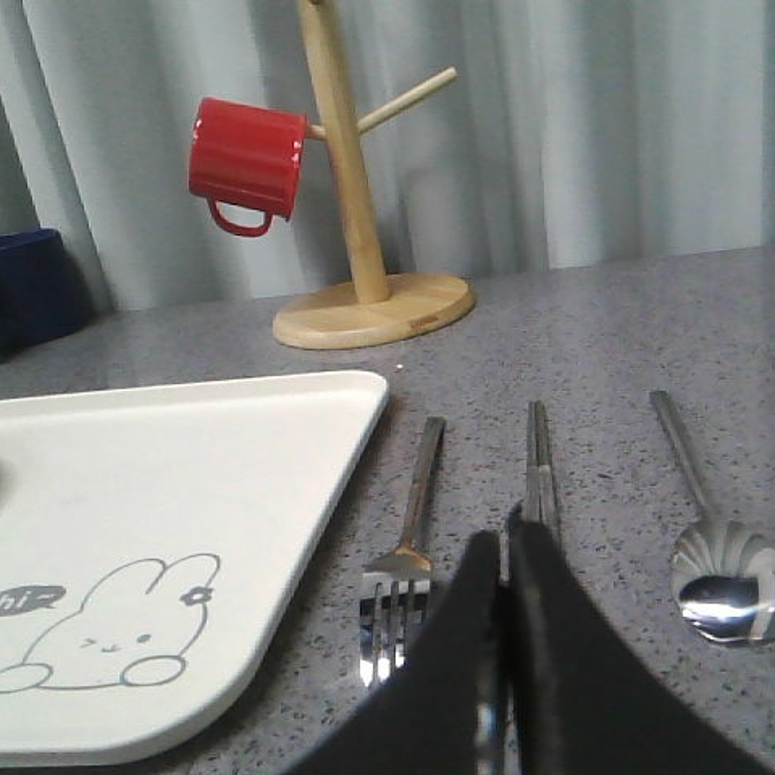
how far do I still have to push forward to be even with the tray at (180, 469)
I need it in mm.

251

would 70 millimetres of forward travel leave the gripper short of the fork at (407, 551)

yes

Follow the gripper's pointing line: does it get within 40 millimetres of the fork at (407, 551)?

no

Can you see if the tray at (180, 469) is left of the fingertips?

yes

